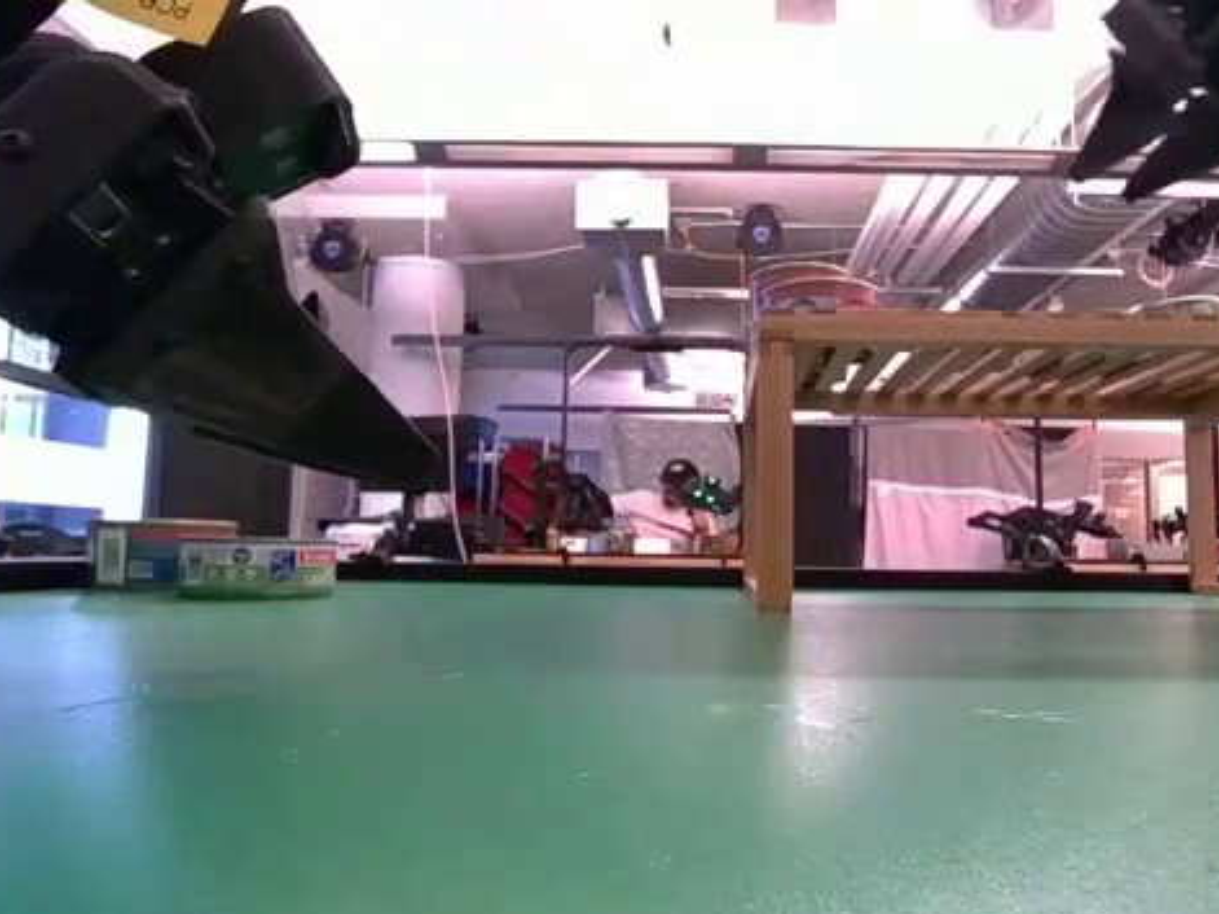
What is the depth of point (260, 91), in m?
0.23
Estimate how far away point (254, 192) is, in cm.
26.6
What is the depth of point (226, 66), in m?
0.23
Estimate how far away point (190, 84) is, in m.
0.23
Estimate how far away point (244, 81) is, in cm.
23.1
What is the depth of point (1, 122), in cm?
15.3
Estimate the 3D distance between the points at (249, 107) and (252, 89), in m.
0.005
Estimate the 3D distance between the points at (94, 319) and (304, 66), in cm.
8.9
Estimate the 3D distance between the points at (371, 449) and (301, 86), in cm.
10.3
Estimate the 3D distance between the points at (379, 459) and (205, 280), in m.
0.06
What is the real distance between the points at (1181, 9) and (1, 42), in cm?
56.1
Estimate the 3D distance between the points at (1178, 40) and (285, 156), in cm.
42.7
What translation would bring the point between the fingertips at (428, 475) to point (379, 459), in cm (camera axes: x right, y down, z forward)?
-0.5, -0.5, -2.6
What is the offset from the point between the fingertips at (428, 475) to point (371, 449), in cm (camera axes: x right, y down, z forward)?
-0.6, -0.7, -2.7
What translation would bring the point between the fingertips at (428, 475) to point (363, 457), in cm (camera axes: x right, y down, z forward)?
-0.8, -0.5, -2.8
